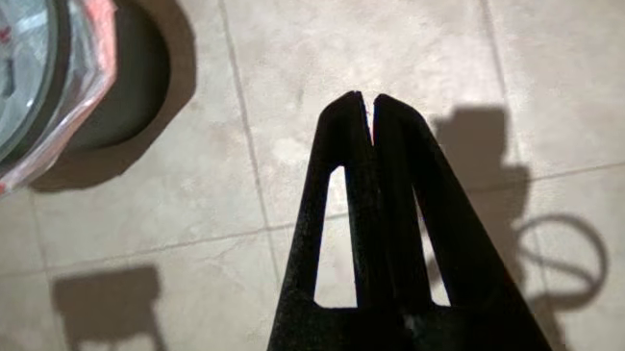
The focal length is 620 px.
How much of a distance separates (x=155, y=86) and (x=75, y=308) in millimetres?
315

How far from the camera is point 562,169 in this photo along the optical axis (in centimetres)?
67.0

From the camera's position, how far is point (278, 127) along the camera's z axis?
2.419 ft

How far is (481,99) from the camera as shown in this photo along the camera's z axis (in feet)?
2.247

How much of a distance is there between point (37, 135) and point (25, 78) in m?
0.053

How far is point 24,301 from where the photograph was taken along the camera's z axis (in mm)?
830

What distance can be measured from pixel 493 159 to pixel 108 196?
478mm

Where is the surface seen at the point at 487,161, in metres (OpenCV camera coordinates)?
(0.194, -0.017, 0.687)

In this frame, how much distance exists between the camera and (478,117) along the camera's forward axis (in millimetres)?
687

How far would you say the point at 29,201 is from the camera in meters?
0.821

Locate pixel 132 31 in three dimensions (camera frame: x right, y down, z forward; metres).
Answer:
(-0.196, -0.157, 0.660)

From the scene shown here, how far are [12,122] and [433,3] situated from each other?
45.3 centimetres

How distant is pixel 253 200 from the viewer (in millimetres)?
749

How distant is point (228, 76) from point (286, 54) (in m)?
0.077

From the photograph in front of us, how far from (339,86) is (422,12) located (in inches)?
4.98

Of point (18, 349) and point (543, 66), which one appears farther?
point (18, 349)

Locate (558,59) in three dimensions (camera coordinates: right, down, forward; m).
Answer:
(0.269, -0.128, 0.665)

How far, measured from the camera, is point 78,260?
0.808m

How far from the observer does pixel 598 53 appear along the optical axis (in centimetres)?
65.6
